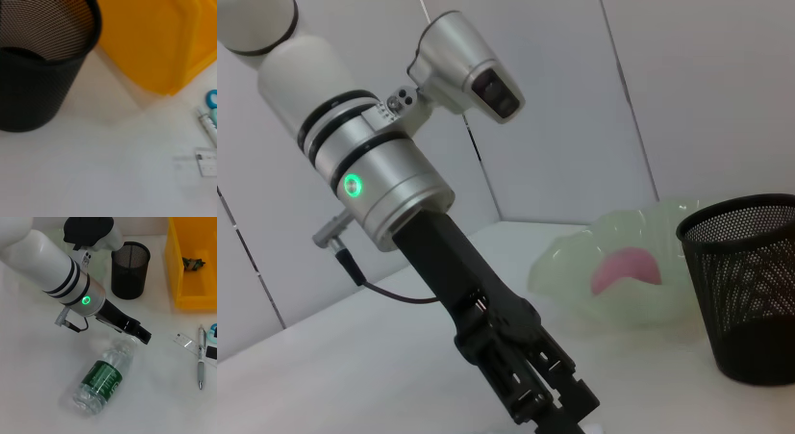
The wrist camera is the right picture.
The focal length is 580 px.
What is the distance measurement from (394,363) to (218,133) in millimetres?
441

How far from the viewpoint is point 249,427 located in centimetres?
60.9

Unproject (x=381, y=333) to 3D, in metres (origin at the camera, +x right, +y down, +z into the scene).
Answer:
(-0.158, 0.147, 0.740)

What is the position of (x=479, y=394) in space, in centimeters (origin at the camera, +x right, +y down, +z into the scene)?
(-2.3, 15.4, 50.9)

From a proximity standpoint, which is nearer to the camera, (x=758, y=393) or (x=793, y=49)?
(x=758, y=393)

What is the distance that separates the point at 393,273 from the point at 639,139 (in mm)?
495

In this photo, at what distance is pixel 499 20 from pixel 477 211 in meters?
0.36

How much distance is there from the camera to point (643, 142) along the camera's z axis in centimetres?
70.0

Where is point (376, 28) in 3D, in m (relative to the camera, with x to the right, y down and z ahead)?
(-0.203, -0.296, 0.927)

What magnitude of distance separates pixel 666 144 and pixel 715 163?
65 mm

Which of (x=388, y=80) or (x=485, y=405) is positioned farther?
(x=388, y=80)

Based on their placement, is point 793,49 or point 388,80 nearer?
point 793,49

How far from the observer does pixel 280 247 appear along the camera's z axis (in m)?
0.90

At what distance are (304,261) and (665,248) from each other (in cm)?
56.8

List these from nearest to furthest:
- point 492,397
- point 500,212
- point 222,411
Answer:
point 492,397
point 222,411
point 500,212

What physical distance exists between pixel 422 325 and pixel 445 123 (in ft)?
1.34

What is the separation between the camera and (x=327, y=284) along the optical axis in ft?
3.08

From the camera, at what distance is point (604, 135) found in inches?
29.44

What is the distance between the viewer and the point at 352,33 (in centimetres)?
90.9

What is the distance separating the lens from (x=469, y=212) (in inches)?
41.16

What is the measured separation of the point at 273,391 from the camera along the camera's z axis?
2.230 ft

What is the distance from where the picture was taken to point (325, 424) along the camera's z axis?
1.832 ft

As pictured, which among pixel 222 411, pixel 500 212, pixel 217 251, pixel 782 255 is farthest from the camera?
pixel 500 212
